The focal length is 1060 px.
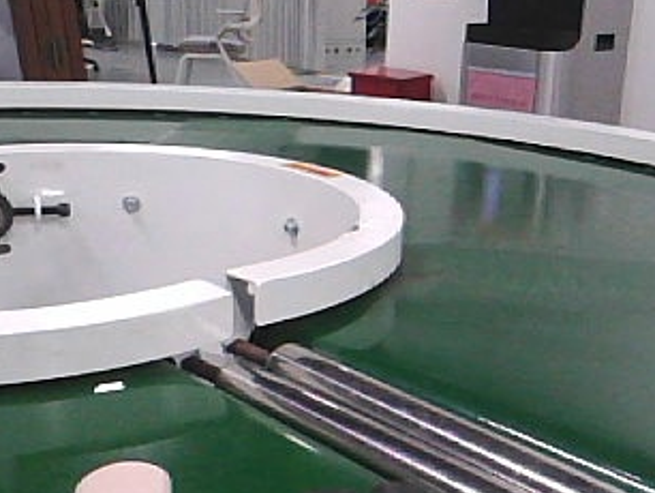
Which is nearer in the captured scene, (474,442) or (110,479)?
(110,479)

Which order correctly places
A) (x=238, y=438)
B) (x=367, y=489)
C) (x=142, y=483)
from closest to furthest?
(x=142, y=483) < (x=367, y=489) < (x=238, y=438)

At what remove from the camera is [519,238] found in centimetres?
100.8

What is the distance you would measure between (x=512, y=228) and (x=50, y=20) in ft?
4.246

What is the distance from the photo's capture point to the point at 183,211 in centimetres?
115.0

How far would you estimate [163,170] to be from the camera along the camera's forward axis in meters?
1.153

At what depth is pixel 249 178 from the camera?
44.07 inches

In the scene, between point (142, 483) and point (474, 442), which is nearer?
point (142, 483)

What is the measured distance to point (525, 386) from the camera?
2.158 feet

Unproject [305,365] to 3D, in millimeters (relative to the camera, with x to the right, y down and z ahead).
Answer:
(-14, 76, 674)

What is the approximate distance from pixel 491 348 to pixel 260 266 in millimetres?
171

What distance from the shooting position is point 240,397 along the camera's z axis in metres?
0.637

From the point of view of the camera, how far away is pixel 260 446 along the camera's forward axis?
568mm

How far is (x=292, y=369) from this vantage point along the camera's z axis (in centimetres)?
66.9

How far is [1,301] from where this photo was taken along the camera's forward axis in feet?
3.757

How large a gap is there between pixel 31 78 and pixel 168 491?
5.818 ft

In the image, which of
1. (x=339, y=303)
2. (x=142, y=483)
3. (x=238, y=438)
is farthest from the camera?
(x=339, y=303)

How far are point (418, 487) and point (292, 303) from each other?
23.3 cm

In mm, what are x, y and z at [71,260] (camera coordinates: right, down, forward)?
(-277, 16, 1158)

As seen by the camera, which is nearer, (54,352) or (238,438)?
(238,438)

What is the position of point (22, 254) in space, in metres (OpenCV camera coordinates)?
(-0.325, 0.009, 1.142)

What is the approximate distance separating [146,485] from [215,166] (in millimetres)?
759

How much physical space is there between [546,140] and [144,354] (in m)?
0.961
